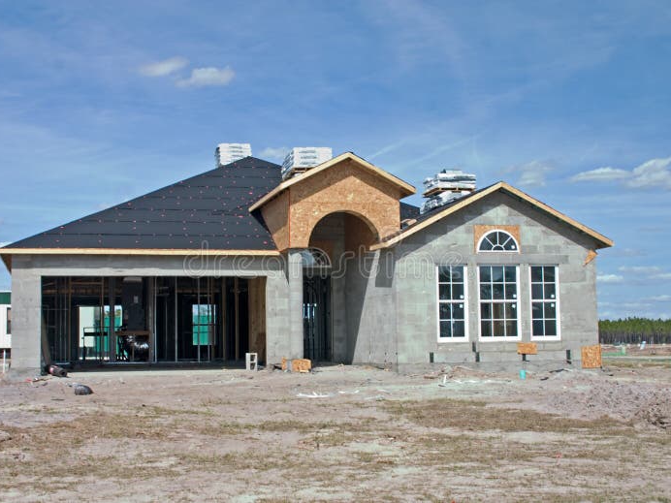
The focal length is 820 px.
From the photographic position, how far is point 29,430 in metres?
14.2

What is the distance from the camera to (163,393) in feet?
69.9

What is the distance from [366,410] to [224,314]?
15518 millimetres

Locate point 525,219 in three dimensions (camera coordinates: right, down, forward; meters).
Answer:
(6.11, -1.03, 26.62)

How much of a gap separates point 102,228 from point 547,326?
48.4 feet

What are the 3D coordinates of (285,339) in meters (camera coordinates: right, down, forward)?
(-1.66, 2.92, 27.32)

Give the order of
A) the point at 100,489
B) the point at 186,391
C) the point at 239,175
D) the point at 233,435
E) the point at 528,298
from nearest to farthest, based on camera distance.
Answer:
the point at 100,489
the point at 233,435
the point at 186,391
the point at 528,298
the point at 239,175

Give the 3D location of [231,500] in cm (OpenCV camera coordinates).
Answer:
(-119, 284, 940)

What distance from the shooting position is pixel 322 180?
1036 inches

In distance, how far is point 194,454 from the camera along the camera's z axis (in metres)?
12.6

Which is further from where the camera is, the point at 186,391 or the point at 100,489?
the point at 186,391

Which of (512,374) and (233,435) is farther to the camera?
(512,374)

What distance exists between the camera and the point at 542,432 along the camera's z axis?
14.6m

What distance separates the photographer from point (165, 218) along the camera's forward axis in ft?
92.2

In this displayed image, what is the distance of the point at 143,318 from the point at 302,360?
421 inches

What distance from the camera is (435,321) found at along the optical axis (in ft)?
84.0

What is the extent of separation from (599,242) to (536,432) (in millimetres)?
13937

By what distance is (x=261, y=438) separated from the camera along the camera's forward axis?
559 inches

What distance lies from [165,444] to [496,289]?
15.1 meters

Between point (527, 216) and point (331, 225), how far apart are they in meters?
7.44

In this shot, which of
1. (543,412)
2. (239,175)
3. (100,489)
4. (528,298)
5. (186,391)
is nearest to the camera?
(100,489)

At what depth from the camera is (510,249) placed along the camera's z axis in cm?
2640

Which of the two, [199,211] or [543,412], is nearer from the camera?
[543,412]
